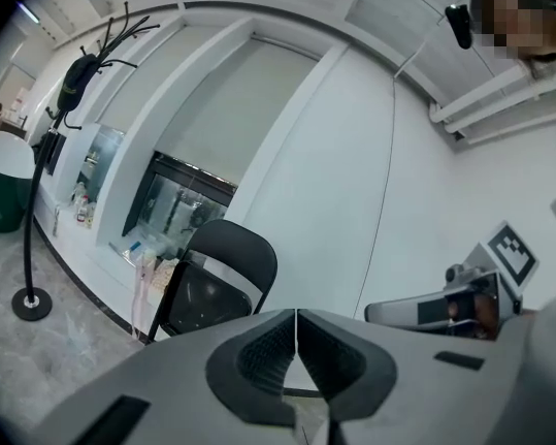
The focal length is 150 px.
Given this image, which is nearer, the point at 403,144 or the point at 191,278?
the point at 191,278

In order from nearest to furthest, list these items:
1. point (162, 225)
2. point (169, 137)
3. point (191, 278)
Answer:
point (191, 278)
point (169, 137)
point (162, 225)

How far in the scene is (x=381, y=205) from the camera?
0.837 metres

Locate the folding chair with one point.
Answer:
(216, 275)

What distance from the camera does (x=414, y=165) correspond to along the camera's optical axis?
86.9 centimetres

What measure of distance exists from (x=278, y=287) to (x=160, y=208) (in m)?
1.074

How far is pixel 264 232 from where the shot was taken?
799 mm

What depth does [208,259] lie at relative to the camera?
2.500 feet

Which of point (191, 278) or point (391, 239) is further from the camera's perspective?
point (391, 239)

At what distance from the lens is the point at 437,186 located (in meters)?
0.884

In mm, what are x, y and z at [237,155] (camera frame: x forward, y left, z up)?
(974, 265, 436)

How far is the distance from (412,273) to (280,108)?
151.4cm

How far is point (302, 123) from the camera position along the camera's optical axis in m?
0.829

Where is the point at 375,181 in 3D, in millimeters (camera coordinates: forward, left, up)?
(841, -599, 265)

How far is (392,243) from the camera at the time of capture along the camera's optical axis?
0.832 meters

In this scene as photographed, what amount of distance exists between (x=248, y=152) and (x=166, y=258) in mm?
931

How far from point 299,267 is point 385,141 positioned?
100.9 cm

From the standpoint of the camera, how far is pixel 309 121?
832 millimetres
